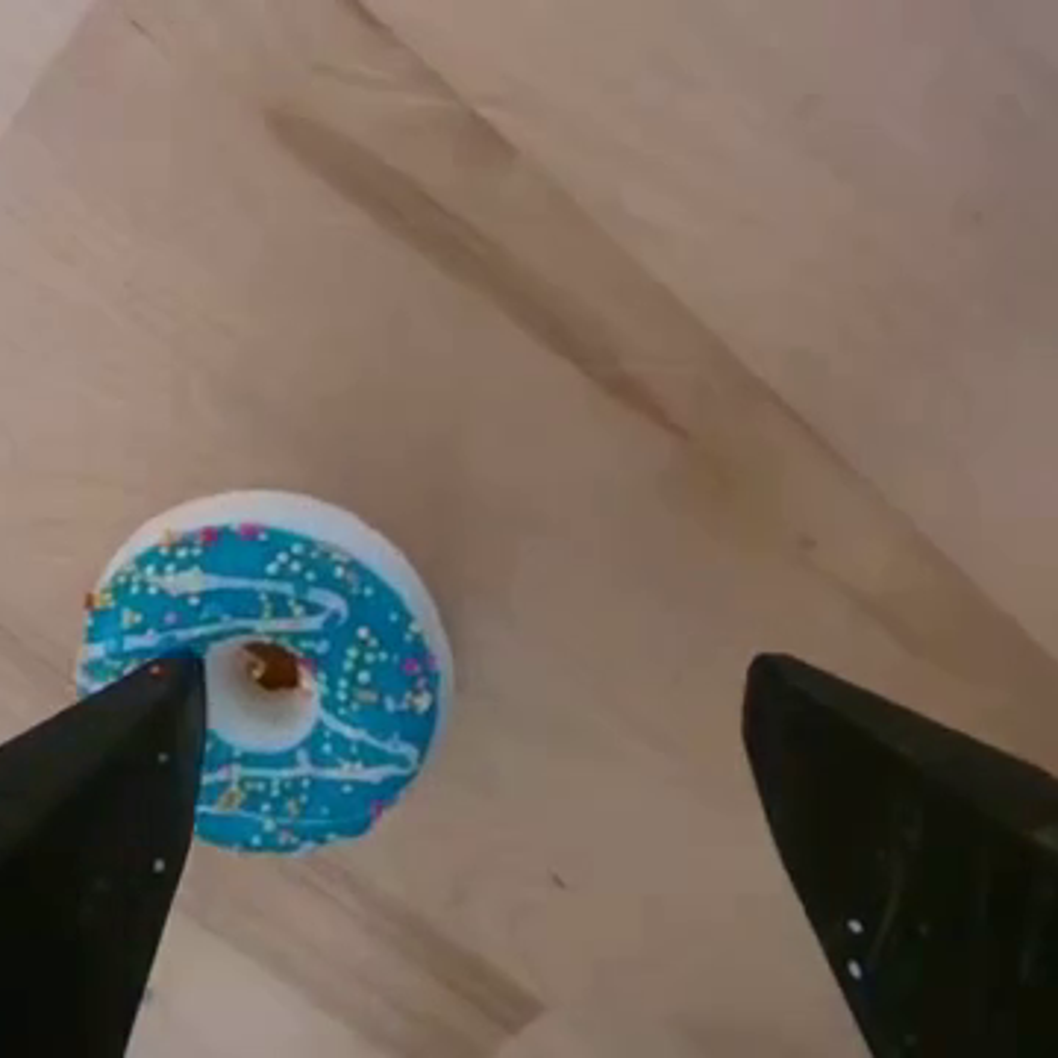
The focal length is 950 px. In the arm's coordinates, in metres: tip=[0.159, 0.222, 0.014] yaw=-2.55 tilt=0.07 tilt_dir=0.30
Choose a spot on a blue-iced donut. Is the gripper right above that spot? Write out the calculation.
Blue-iced donut: at (265, 683)
Going straight down, the gripper lands at: (492, 595)
Error right in the picture ~ -0.029 m
Error up in the picture ~ -0.005 m
Picture right, in the arm's axes = (cos(yaw), sin(yaw)) = (cos(-2.55), sin(-2.55)) = (-0.830, -0.558)
Picture up, in the arm's axes = (-sin(yaw), cos(yaw)) = (0.558, -0.830)
Move = error right * picture right + error up * picture up = -0.029 * (-0.830, -0.558) + (-0.005) * (0.558, -0.830) = (0.021, 0.020) m
New position = tip + move = (0.159, 0.222) + (0.021, 0.020) = (0.180, 0.242) m
Distance to move = sqrt(0.021**2 + 0.020**2) = 0.029 m
Lined up (within 0.02 m)? 0.029 >= 0.02, so no
